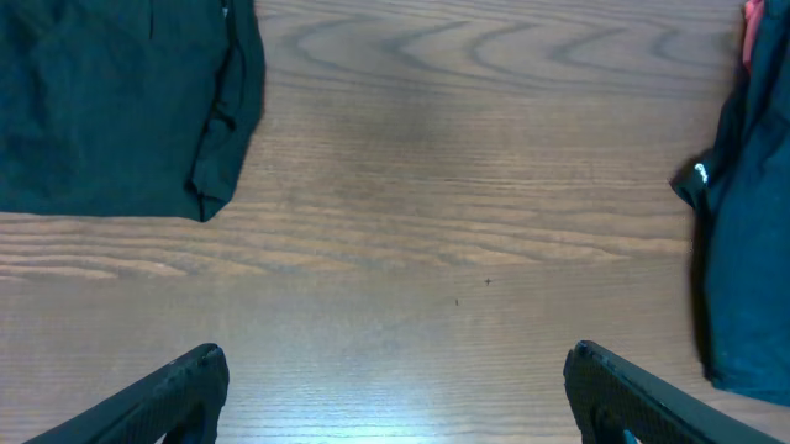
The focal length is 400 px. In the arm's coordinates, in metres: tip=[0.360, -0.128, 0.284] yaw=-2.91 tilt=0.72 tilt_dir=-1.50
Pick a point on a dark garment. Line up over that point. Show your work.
Dark garment: pixel (132, 73)
Spot straight below the gripper: (352, 336)
Gap right in the picture: about -0.217 m
Gap up in the picture: about 0.237 m
Picture right, in the arm's axes = (cos(yaw), sin(yaw)) = (cos(-2.91), sin(-2.91)) = (-0.973, -0.230)
Picture up, in the arm's axes = (-sin(yaw), cos(yaw)) = (0.230, -0.973)
Move = gap right * picture right + gap up * picture up = -0.217 * (-0.973, -0.230) + 0.237 * (0.230, -0.973) = (0.266, -0.181) m
Target = tip + move = (0.360, -0.128) + (0.266, -0.181) = (0.626, -0.309) m
Length of the move = sqrt(0.266^2 + (-0.181)^2) = 0.322 m
Lined up to begin with (within 0.02 m)? 0.322 >= 0.02, so no
